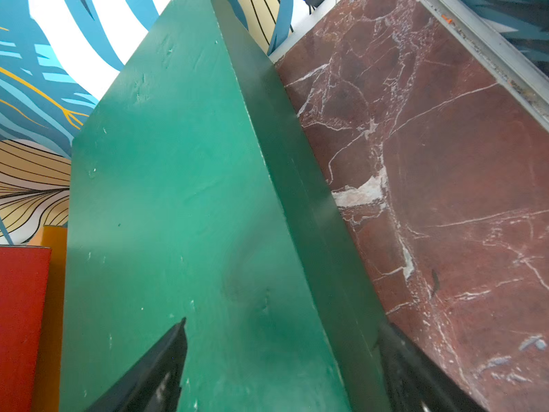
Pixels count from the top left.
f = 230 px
(1) the spot at 475,292 vs the spot at 343,102, which is further away
Solution: The spot at 343,102
(2) I need the actual distance from the spot at 236,204 to the spot at 130,48, not the on-screen one. Round it. Don't use digits.
Solution: Twenty-seven centimetres
(3) Verify: the spot at 430,195 has smaller depth from the camera than the spot at 236,204.
Solution: Nope
